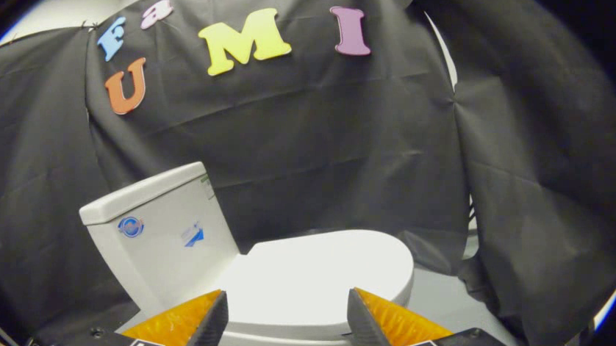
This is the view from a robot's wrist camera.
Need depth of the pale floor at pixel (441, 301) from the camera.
Approximately 71.3cm.

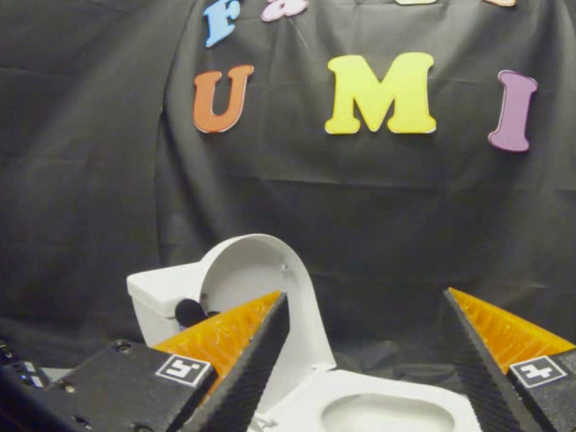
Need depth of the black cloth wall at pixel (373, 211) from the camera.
Approximately 102.6cm.

